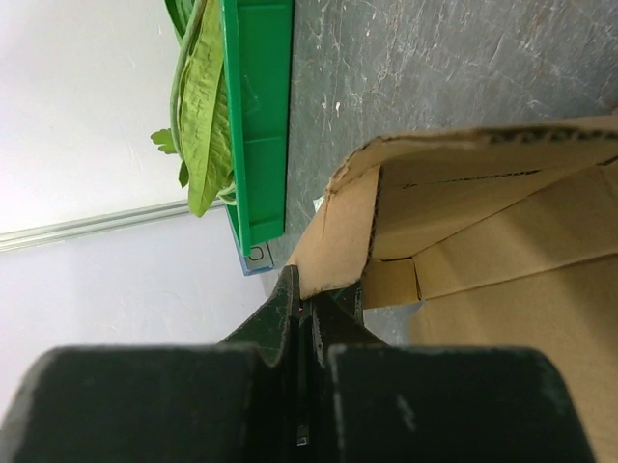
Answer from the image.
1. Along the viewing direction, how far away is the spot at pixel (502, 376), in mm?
approx. 32 millimeters
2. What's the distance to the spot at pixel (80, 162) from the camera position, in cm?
approx. 74.2 centimeters
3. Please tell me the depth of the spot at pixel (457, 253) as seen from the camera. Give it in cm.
approx. 17.6 centimeters
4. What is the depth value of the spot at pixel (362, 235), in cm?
approx. 9.0 centimeters
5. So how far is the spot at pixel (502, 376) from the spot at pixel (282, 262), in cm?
approx. 54.8 centimeters
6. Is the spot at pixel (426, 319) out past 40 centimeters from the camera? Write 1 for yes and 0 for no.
0
